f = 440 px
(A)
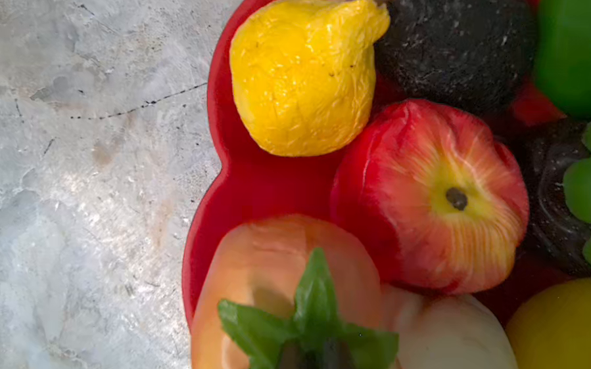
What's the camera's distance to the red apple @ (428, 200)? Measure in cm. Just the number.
14.4
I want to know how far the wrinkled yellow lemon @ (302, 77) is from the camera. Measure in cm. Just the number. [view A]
13.4
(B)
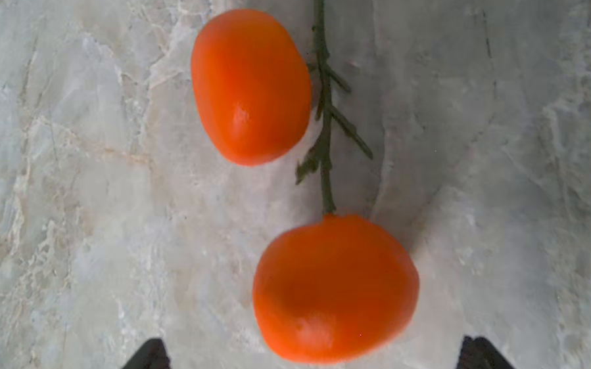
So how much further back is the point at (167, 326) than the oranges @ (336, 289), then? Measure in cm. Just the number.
7.7
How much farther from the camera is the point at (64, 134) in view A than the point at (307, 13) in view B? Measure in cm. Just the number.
7.7
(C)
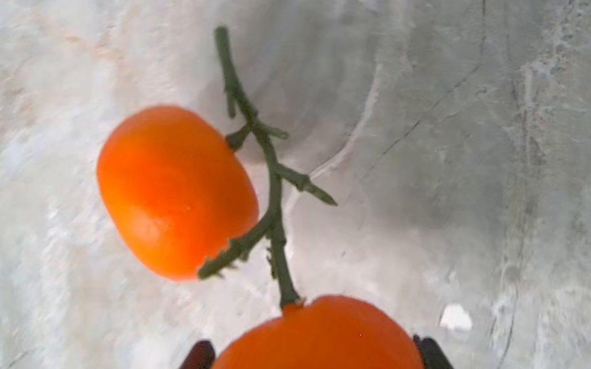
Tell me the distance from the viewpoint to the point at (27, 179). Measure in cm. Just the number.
17.7
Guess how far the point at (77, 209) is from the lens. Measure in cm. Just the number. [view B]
20.0
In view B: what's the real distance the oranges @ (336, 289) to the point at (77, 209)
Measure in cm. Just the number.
14.1
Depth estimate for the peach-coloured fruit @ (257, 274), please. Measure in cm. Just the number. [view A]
11.2
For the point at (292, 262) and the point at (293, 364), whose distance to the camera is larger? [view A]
point at (292, 262)
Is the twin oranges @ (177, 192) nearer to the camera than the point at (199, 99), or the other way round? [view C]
twin oranges @ (177, 192)
